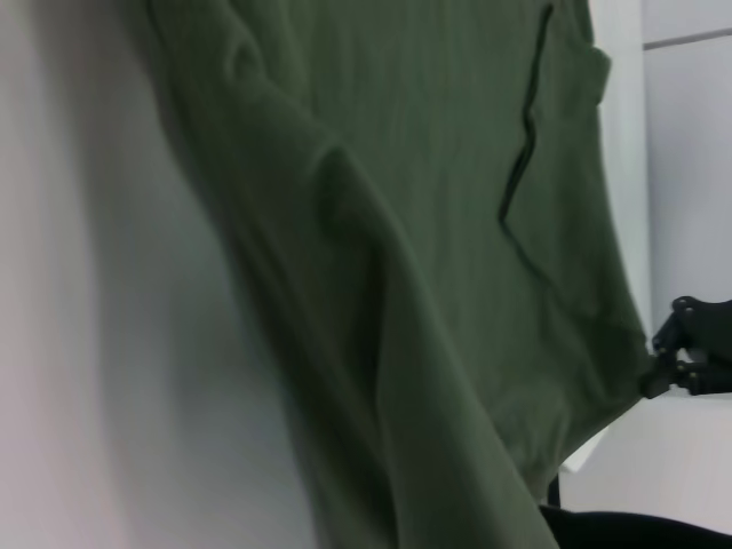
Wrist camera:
Prompt: I'd like to know how much farther the spot at x=613, y=97 is than the spot at x=148, y=225 from where the camera is.
Response: Approximately 50.1 cm

Prompt: I'd like to know how much farther the spot at x=233, y=418 is than the spot at x=137, y=484 from where the camera is.
Response: Approximately 3.0 cm

Prompt: How far apart, point to point, are the spot at x=122, y=216 and the spot at x=158, y=208?
Response: Approximately 1.2 cm

Prompt: Let me check the distance from the spot at x=233, y=418 to the spot at x=137, y=484.
Response: Approximately 3.7 cm

